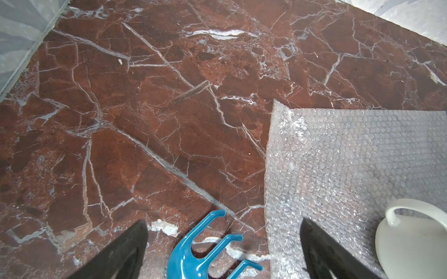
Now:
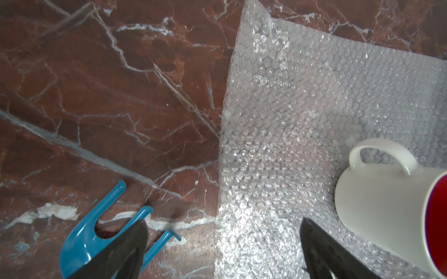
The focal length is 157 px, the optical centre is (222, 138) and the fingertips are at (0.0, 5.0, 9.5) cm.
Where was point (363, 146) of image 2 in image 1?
[397, 206]
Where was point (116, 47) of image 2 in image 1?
[219, 110]
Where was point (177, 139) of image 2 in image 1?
[255, 181]
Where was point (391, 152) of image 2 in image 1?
[427, 212]
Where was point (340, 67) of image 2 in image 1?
[347, 131]
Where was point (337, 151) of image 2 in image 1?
[362, 205]
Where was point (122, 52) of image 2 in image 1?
[222, 113]
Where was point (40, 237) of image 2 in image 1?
[149, 247]
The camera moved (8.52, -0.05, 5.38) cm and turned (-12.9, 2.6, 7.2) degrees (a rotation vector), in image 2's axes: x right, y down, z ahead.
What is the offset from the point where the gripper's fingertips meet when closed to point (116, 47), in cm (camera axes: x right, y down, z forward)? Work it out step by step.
In image 1: (219, 110)
Lens distortion: small
Without the rotation = (219, 110) rotated by (12.9, -2.6, -7.2) degrees = (205, 72)
Disparity in x = 205 - 116 = 89 px
Pixels from centre = 205 - 222 = -17 px
Depth = (focal length * move right - pixels from centre * move ahead) / disparity = (157 * 8.52 - (-17) * 5.38) / 89 = (1337.64 - (-91.46)) / 89 = 1429.1 / 89 = 16.1 cm
Right of the camera ≈ -10.9 cm
Down from the camera ≈ -8.8 cm
From the fingertips = (right, down, depth) - fingertips = (-10.9, -8.8, 16.1) - (0.0, 5.0, 9.5) = (-10.9, -13.8, 6.6) cm
Between the fingers? no
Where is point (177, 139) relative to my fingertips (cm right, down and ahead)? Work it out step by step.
In image 1: (255, 181)
Lens distortion: small
Without the rotation = (255, 181) rotated by (12.9, -2.6, -7.2) degrees = (249, 141)
Disparity in x = 249 - 177 = 72 px
Pixels from centre = 249 - 222 = 27 px
Depth = (focal length * move right - pixels from centre * move ahead) / disparity = (157 * 8.52 - 27 * 5.38) / 72 = (1337.64 - 145.26) / 72 = 1192.38 / 72 = 16.6 cm
Right of the camera = (x - centre x) * depth / focal length = (177 - 222) * 16.6 / 157 = -4.8 cm
Down from the camera = (y - centre y) * depth / focal length = (139 - 138) * 16.6 / 157 = 0.1 cm
From the fingertips = (right, down, depth) - fingertips = (-4.8, 0.1, 16.6) - (0.0, 5.0, 9.5) = (-4.8, -4.9, 7.1) cm
Between the fingers? no
